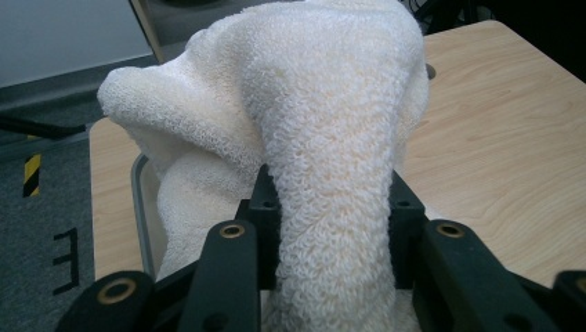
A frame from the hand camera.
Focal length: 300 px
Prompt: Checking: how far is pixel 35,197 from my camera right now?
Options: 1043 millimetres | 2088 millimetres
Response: 1043 millimetres

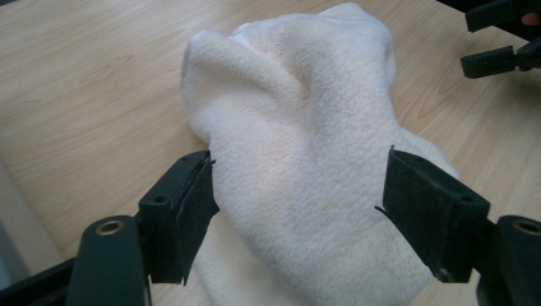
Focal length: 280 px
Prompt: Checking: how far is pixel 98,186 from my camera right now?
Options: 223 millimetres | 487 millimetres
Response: 223 millimetres

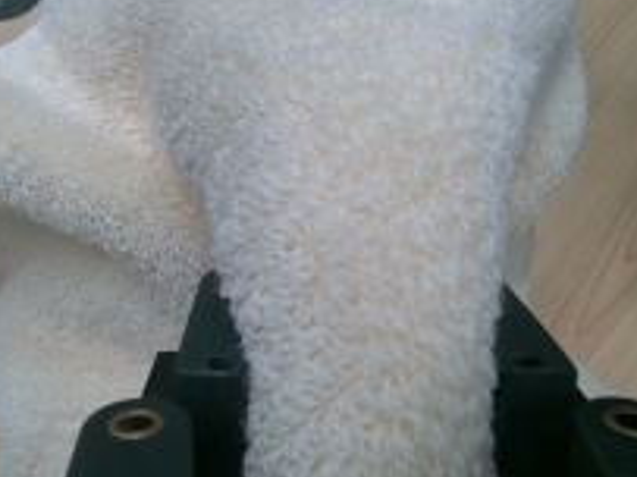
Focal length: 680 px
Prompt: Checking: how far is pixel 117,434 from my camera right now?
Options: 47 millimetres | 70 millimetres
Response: 70 millimetres

